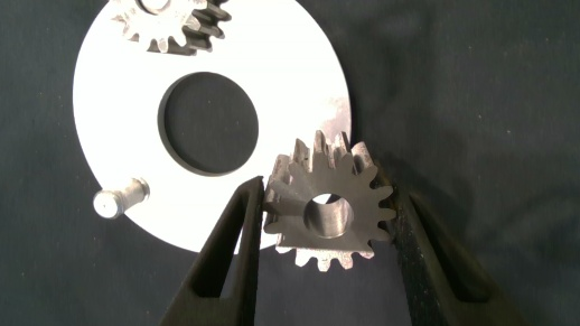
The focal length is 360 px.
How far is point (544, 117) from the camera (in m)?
0.167
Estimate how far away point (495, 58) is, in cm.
16.1
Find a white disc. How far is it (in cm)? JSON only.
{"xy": [296, 78], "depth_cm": 16.6}
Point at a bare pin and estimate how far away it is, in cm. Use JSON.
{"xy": [117, 202], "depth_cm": 16.6}
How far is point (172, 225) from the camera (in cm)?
19.6
